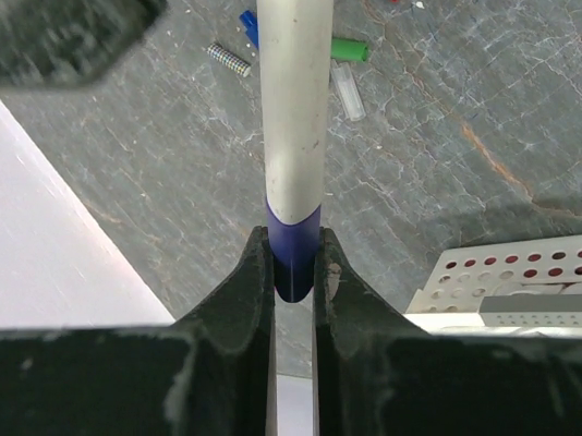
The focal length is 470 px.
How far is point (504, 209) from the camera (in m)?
0.322
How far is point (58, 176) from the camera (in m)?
0.635
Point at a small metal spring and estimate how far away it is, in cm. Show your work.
Position in the image: (220, 55)
Opposite edges: (209, 47), (249, 72)
Span in pixels = √((249 - 209)² + (72 - 47)²) = 47 px
Physical span ≈ 3.6 cm
Depth = focal length · physical span / span in pixels = 470 · 3.6 / 47 = 36.0 cm
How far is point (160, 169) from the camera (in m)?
0.500
